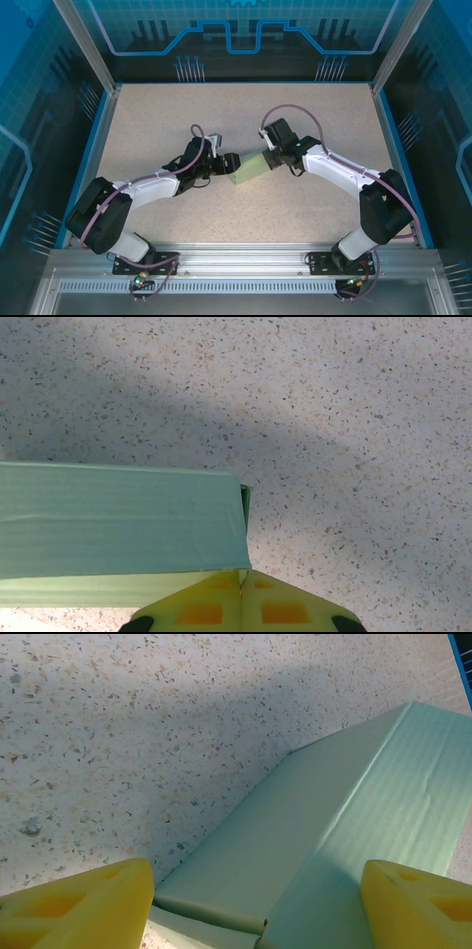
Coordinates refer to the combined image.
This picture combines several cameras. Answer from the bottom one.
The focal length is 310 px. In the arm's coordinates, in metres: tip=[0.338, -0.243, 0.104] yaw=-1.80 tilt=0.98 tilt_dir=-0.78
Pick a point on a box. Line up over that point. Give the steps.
Box: at (355, 811)
Going straight down, the gripper lands at: (149, 869)
Gap right in the image ≈ 0.038 m
Gap up in the image ≈ 0.022 m
Image right, in the arm's axes = (cos(yaw), sin(yaw)) = (cos(-1.80), sin(-1.80)) = (-0.227, -0.974)
Image up, in the arm's axes = (-sin(yaw), cos(yaw)) = (0.974, -0.227)
Move = gap right × image right + gap up × image up = 0.038 × (-0.227, -0.974) + 0.022 × (0.974, -0.227) = (0.013, -0.042) m
Target = tip + move = (0.338, -0.243) + (0.013, -0.042) = (0.351, -0.285) m
Length of the move = √(0.013² + (-0.042)²) = 0.044 m
Lined up to begin with (within 0.02 m)? 0.044 ≥ 0.02, so no
